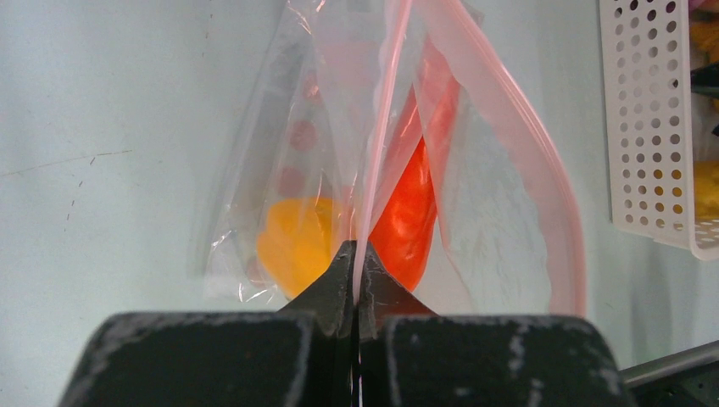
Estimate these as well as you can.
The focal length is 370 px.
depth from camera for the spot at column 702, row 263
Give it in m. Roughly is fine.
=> 0.41 m
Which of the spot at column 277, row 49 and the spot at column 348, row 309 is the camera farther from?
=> the spot at column 277, row 49
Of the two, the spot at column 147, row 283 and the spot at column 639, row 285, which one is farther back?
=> the spot at column 639, row 285
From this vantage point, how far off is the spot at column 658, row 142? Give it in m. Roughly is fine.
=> 0.32 m
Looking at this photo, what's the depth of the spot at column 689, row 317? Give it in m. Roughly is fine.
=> 0.41 m
